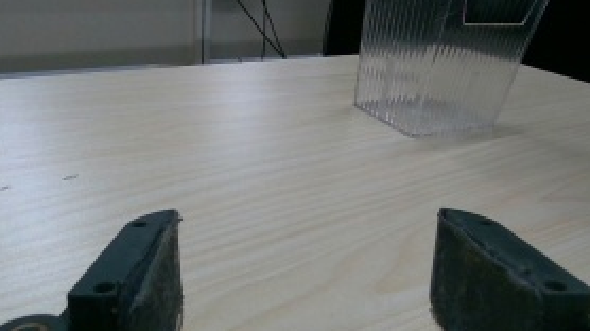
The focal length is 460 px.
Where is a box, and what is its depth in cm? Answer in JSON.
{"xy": [442, 43], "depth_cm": 31.4}
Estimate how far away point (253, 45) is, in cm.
173.5
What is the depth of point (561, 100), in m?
0.491
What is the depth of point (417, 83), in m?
0.336
